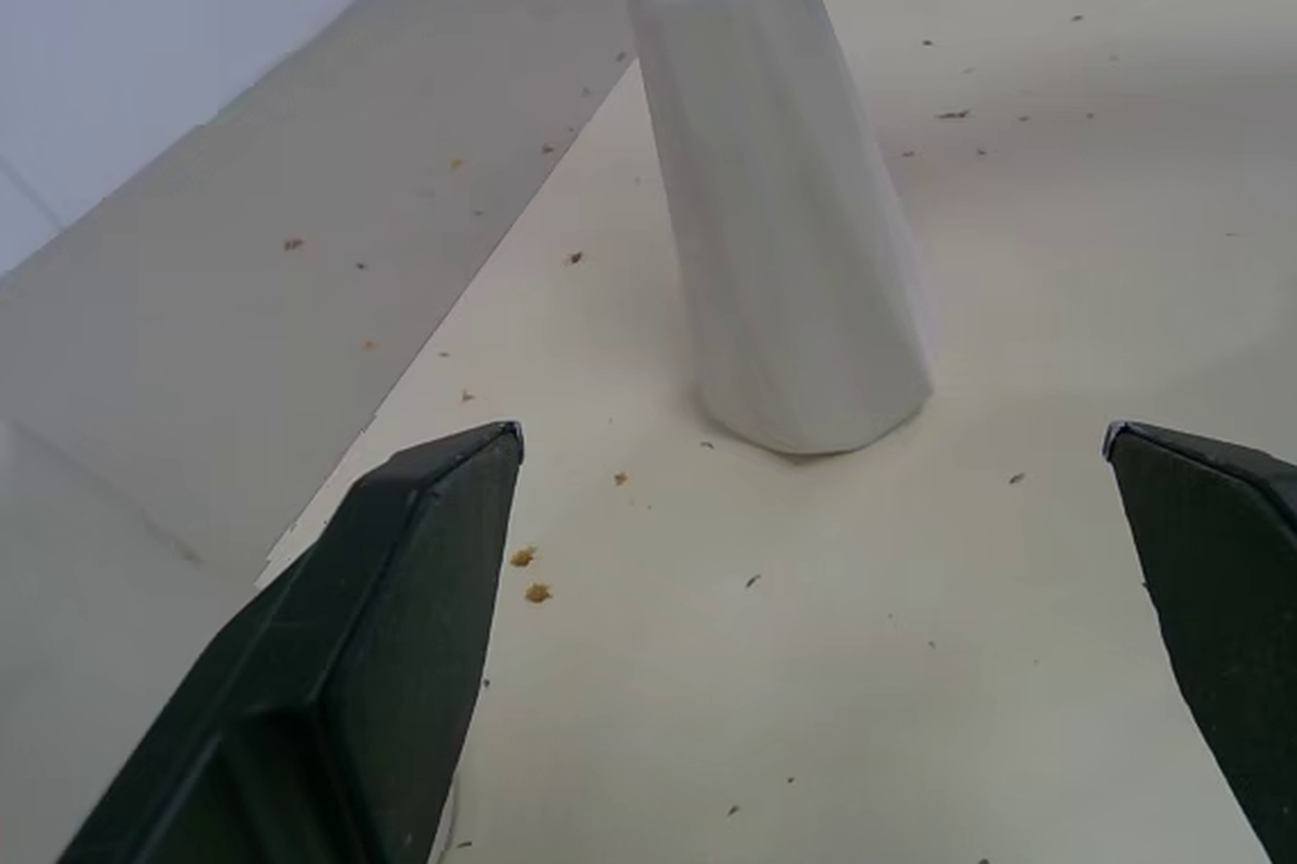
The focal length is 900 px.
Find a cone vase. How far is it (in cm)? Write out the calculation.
Location: (781, 218)
Edges: (670, 212), (887, 174)
Size in pixels = √((887 − 670)² + (212 − 174)²) = 220 px
True size ≈ 5.8 cm
Distance = focal length × true size ÷ size in pixels = 900 × 5.8 ÷ 220 = 23.7 cm
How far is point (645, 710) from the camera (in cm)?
23.1
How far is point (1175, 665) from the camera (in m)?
0.091
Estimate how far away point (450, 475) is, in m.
0.082
